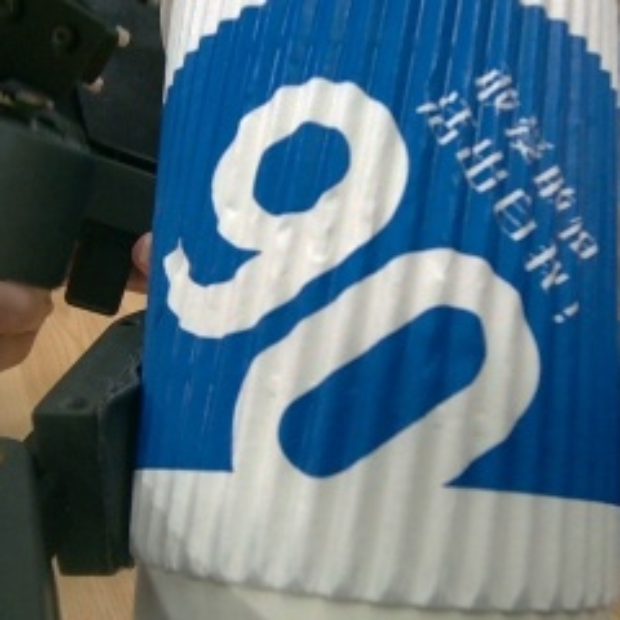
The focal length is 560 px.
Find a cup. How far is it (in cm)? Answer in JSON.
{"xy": [388, 321], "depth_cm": 5.6}
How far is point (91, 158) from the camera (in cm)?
8.4
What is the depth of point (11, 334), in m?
0.17
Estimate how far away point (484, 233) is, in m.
0.06
